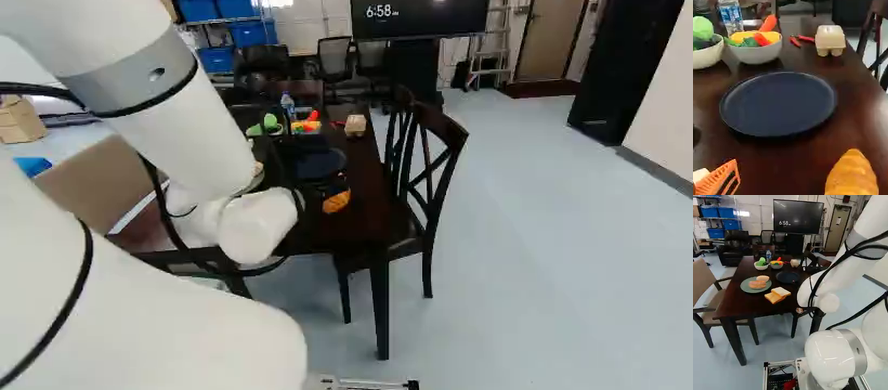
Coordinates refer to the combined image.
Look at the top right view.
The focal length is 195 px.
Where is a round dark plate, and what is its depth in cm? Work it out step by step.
Position in the image: (777, 104)
Edges: (719, 105), (836, 105)
Apparent size = 836 - 719 = 117 px
Physical size ≈ 24.9 cm
Depth = focal length × physical size / apparent size = 195 × 24.9 / 117 = 41.5 cm
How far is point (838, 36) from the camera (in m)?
0.615
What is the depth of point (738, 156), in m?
0.327
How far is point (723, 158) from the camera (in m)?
0.325
